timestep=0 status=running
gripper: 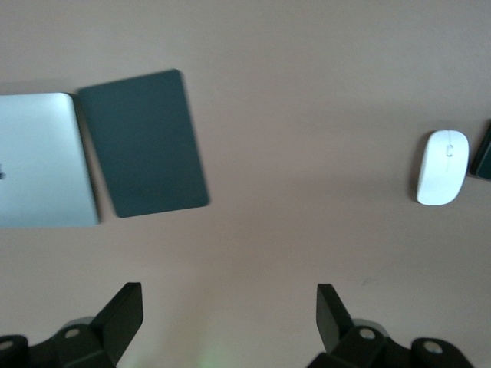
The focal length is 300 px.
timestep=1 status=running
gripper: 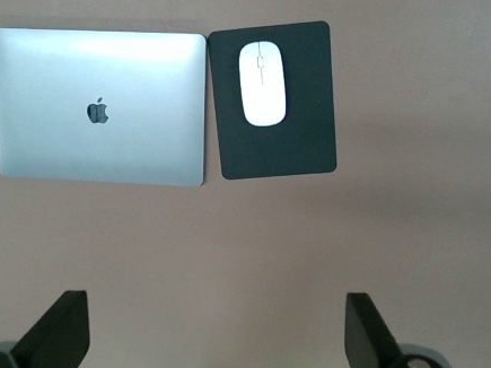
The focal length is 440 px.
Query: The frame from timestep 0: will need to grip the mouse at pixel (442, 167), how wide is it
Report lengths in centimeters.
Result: 6 centimetres
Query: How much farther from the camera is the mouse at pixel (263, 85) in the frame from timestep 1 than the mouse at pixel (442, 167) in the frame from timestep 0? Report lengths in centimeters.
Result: 18 centimetres
